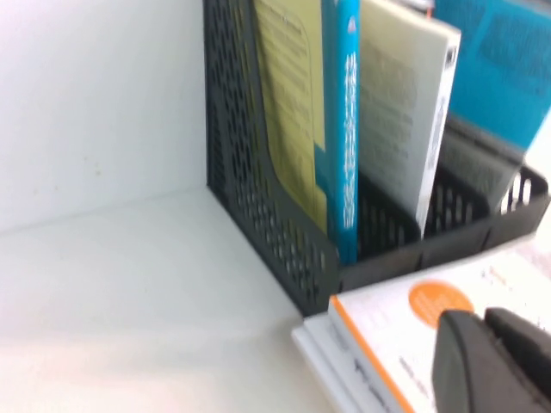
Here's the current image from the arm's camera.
Operator: Which of the surface at (172, 367) and the surface at (343, 73) is the camera farther from?
Robot: surface at (172, 367)
Operator: I'd like to know which is nearer the camera: the surface at (466, 175) or the surface at (380, 315).
Robot: surface at (380, 315)
Operator: What's farther from the viewpoint: the white-and-orange book at (405, 336) or the surface at (182, 197)?
Robot: surface at (182, 197)
Operator: What distance is there between the surface at (182, 197) and the white-and-orange book at (405, 336) (meters)? No need to be exact. Just the number.
Robot: 0.34
Operator: If I'm looking through this camera, how far away is the surface at (307, 352) (meters)? No need to be exact. Just the number.
Robot: 0.40
Operator: Range to the surface at (448, 40) (meters)? No need to be exact. Just the number.
Robot: 0.34
